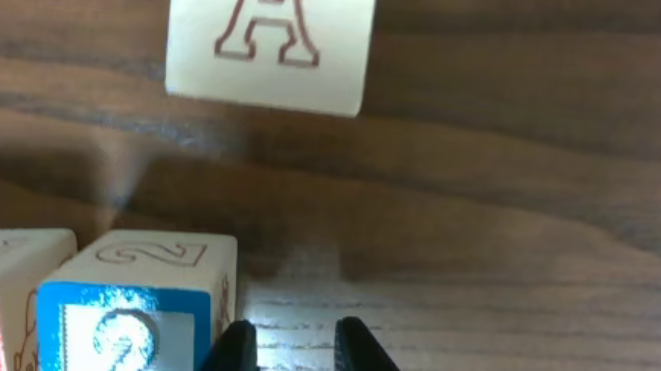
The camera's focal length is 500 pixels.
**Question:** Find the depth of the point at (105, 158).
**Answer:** I'd estimate 10.4 cm.

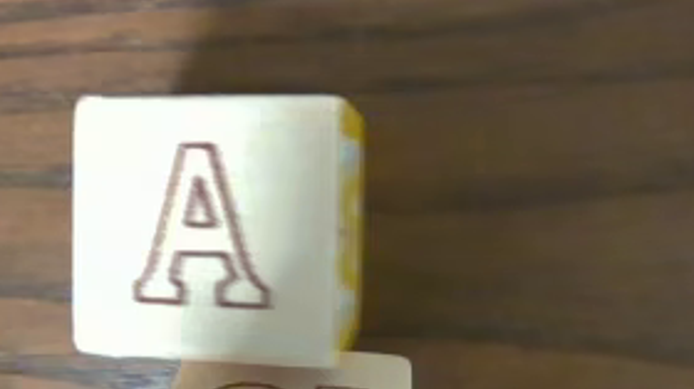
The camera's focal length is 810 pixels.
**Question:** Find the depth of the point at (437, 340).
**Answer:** I'd estimate 11.4 cm.

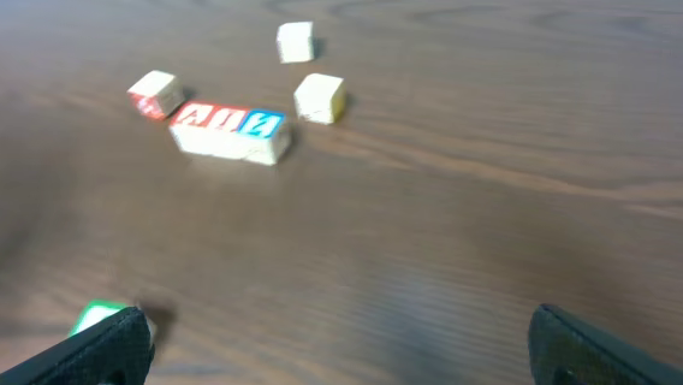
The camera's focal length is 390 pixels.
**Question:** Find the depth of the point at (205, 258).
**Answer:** I'd estimate 26.9 cm.

